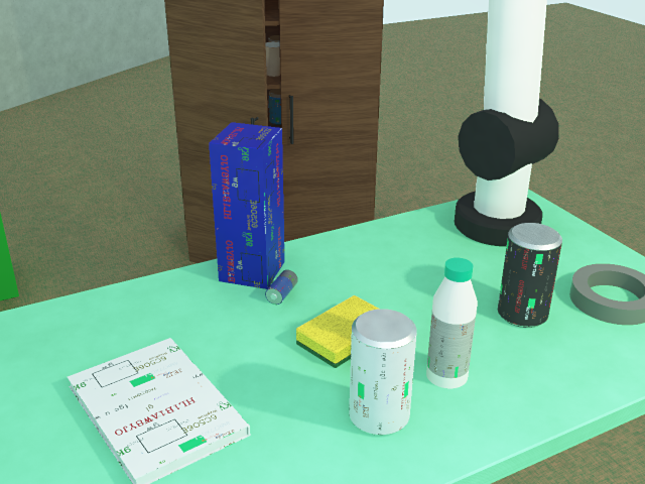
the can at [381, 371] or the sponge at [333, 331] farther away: the sponge
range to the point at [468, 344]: 0.853 metres
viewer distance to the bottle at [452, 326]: 0.834 metres
